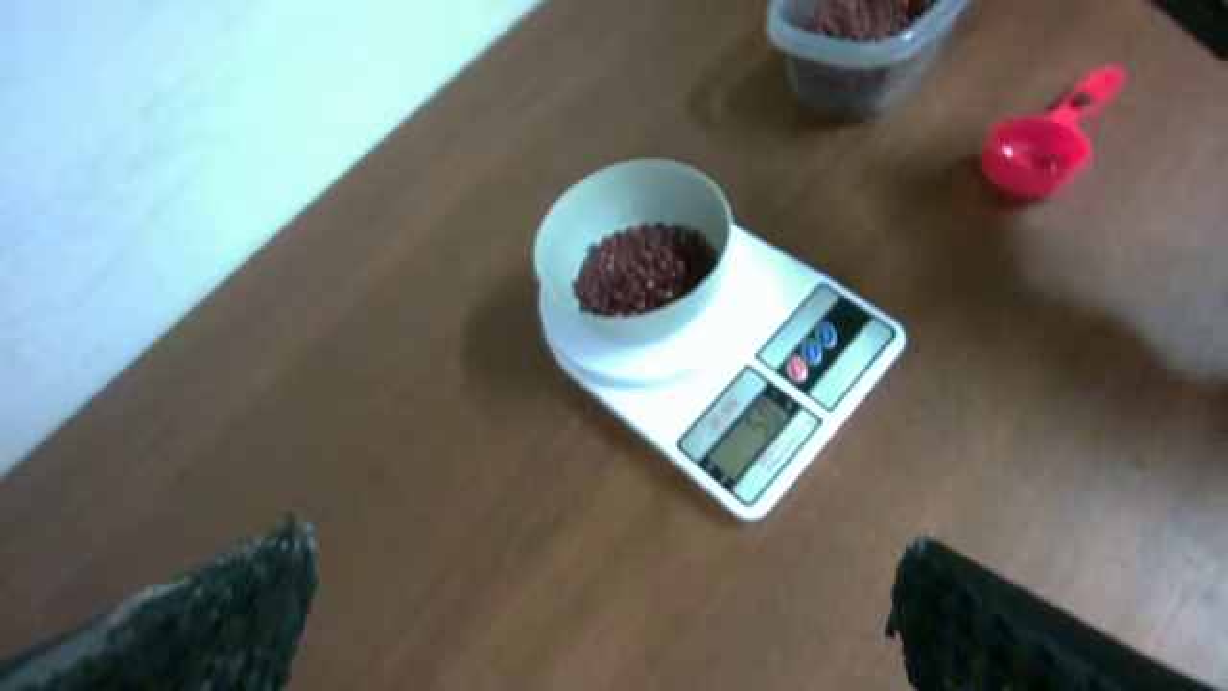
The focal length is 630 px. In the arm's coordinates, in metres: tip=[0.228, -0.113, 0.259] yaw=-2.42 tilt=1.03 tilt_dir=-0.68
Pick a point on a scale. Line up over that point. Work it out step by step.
Scale: pixel (739, 392)
Going straight down, the gripper lands at: (751, 677)
Gap right in the image ≈ 0.010 m
Gap up in the image ≈ 0.151 m
Image right, in the arm's axes = (cos(yaw), sin(yaw)) = (cos(-2.42), sin(-2.42)) = (-0.751, -0.661)
Image up, in the arm's axes = (-sin(yaw), cos(yaw)) = (0.661, -0.751)
Move = gap right × image right + gap up × image up = 0.010 × (-0.751, -0.661) + 0.151 × (0.661, -0.751) = (0.092, -0.120) m
Goal = tip + move = (0.228, -0.113) + (0.092, -0.120) = (0.320, -0.233) m
Length of the move = √(0.092² + (-0.120)²) = 0.151 m
Already lined up (within 0.02 m)? 0.151 ≥ 0.02, so no
